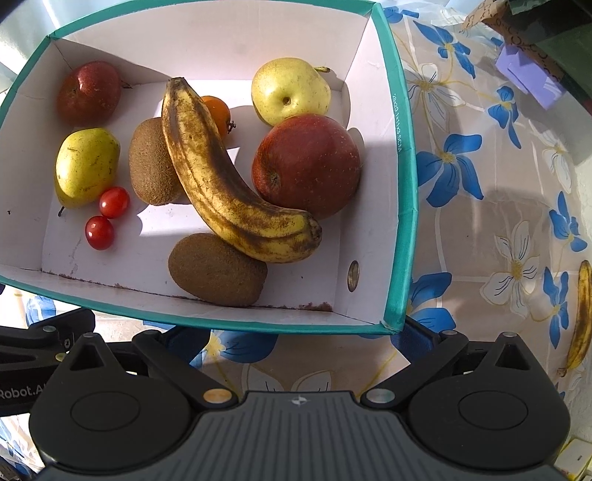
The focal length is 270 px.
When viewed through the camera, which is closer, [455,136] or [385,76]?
[385,76]

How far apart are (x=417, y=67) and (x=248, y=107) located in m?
0.204

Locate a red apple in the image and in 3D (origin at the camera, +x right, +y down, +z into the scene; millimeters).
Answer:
(306,166), at (5, -47, 152)

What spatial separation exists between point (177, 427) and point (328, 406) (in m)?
0.032

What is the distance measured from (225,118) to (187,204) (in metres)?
0.072

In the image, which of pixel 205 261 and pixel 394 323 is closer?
pixel 394 323

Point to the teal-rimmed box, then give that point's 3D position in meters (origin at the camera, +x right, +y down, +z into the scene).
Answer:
(401,192), at (0.045, -0.025, 0.114)

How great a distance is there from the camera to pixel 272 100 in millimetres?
171

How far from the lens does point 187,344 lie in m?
0.101

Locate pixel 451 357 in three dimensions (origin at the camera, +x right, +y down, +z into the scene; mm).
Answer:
(46, 32, 69)

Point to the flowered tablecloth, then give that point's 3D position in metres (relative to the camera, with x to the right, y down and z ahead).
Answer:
(481,221), at (0.178, -0.027, 0.226)

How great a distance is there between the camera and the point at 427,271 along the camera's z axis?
8.40 inches

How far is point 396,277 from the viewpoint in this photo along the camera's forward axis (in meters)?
0.106

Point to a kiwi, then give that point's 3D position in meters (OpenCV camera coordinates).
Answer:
[218, 269], at (-0.049, 0.013, 0.166)

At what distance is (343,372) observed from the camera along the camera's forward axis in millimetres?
196

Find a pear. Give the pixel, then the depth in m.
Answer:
[86,166], 0.150 m

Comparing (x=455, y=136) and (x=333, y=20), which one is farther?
(x=455, y=136)

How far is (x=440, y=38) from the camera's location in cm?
26.6

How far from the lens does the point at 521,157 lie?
249 millimetres

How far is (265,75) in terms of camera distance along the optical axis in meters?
0.167

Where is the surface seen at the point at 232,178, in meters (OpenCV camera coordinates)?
(-0.040, -0.044, 0.163)

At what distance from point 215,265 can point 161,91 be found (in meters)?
0.189
